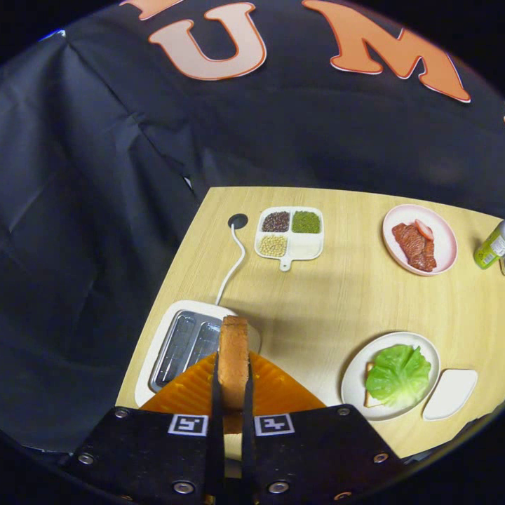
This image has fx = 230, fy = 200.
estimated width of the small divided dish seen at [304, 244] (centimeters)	15.7
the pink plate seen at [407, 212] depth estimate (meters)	0.448
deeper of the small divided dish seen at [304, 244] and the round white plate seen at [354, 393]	small divided dish
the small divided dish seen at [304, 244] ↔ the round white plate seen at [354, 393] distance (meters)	0.368
